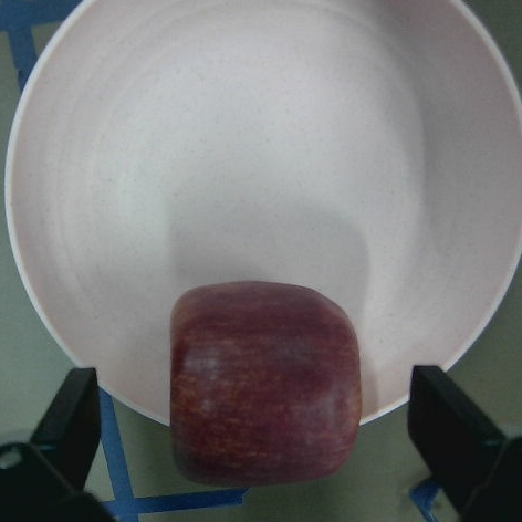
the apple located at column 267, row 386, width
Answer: In reality, the apple located at column 267, row 386 is 6.0 cm wide.
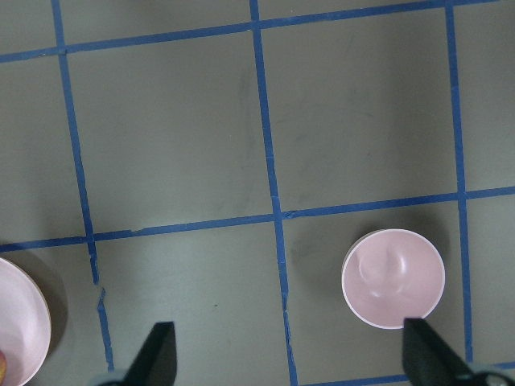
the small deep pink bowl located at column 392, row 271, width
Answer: In reality, the small deep pink bowl located at column 392, row 271 is 11.6 cm wide.
